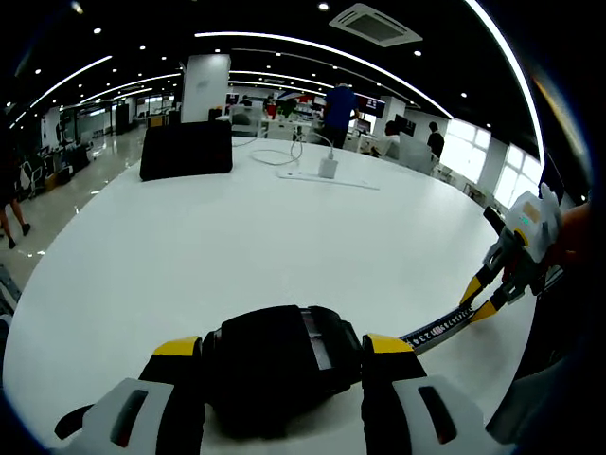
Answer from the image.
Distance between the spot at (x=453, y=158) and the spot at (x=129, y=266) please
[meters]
6.58m.

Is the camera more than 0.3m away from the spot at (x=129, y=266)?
No.

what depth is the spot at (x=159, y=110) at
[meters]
4.00m.

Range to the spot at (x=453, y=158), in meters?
4.01m.

